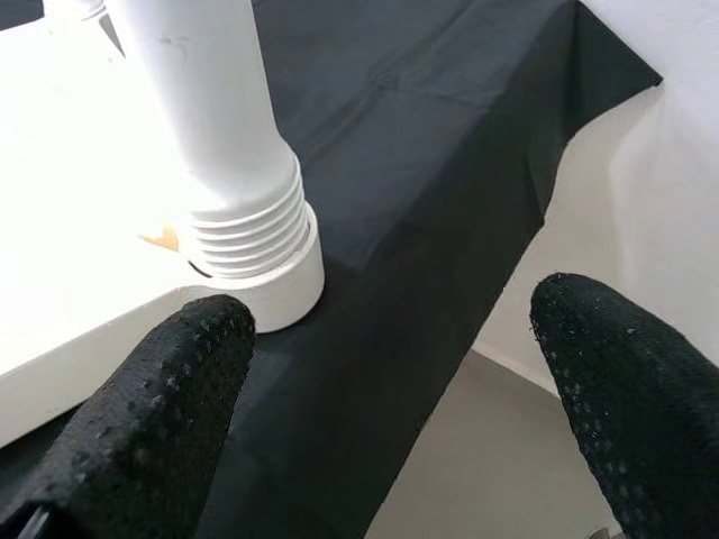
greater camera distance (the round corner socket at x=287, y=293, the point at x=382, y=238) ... The point at x=382, y=238
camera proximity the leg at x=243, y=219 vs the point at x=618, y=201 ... The leg at x=243, y=219
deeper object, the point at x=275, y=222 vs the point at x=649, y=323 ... The point at x=275, y=222
